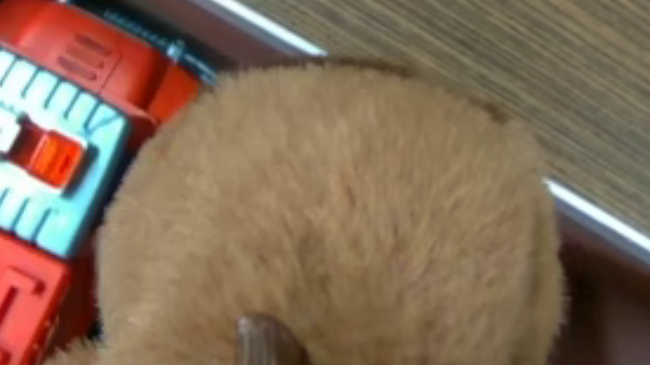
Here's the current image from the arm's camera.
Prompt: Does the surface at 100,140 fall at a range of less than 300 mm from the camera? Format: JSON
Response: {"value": true}

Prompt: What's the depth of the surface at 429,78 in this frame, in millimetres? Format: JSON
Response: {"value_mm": 209}

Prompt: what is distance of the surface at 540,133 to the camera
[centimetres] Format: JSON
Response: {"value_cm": 21.2}

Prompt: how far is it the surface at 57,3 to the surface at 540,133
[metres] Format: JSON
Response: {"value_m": 0.130}

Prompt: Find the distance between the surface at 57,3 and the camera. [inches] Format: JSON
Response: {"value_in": 6.0}

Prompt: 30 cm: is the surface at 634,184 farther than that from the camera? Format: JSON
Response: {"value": false}

